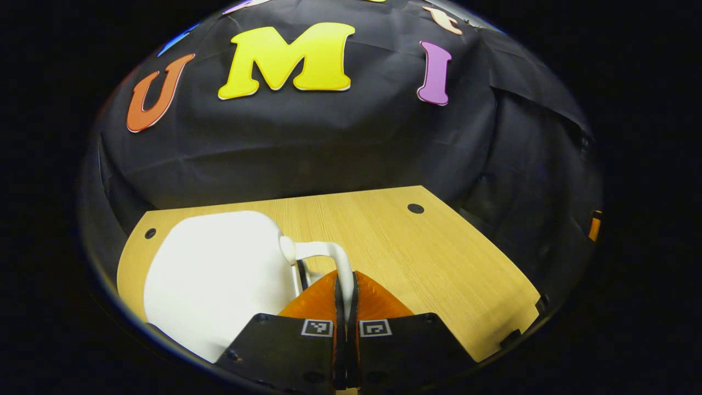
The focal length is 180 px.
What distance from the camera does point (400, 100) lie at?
1.380 ft

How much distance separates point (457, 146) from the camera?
1.889ft

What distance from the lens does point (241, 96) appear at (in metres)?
0.297

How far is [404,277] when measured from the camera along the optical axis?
29.0cm

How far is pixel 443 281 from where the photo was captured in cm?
27.5

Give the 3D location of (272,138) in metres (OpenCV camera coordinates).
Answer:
(-0.190, -0.178, 0.386)

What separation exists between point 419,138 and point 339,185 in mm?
319

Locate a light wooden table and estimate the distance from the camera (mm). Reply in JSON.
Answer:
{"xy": [439, 263], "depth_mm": 318}

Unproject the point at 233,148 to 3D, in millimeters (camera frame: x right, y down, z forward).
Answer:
(-296, -154, 363)

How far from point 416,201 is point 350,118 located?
352 mm

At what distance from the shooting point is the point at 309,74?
31.9 centimetres

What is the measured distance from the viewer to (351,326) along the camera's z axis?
0.067m

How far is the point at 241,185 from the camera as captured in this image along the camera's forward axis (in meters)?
0.427

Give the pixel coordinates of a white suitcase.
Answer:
(219, 269)

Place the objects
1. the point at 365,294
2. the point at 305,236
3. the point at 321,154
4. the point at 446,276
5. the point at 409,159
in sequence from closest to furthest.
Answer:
the point at 365,294
the point at 446,276
the point at 305,236
the point at 321,154
the point at 409,159

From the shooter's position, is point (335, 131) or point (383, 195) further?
point (383, 195)

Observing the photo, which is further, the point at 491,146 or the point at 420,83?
the point at 491,146

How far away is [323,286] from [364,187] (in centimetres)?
47.4

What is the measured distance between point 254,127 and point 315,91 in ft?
0.597
